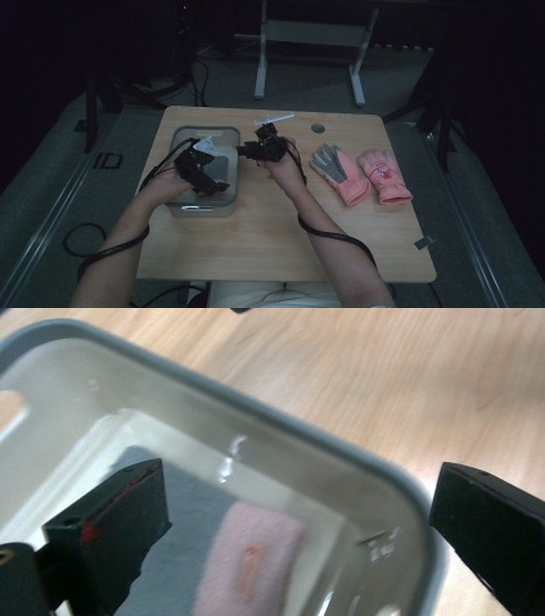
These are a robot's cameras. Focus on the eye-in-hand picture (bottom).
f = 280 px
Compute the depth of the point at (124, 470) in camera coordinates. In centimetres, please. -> 8.1 centimeters
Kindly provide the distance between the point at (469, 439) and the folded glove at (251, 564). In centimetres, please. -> 20.4 centimeters
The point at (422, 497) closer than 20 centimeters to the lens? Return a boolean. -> True
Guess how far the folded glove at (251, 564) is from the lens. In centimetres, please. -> 19.8 centimeters
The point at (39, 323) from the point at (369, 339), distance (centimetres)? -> 26.3 centimeters
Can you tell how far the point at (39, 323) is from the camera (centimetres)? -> 17.2 centimeters
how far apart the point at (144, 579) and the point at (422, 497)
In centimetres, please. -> 18.6 centimeters
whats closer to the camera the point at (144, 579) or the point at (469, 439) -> The point at (144, 579)
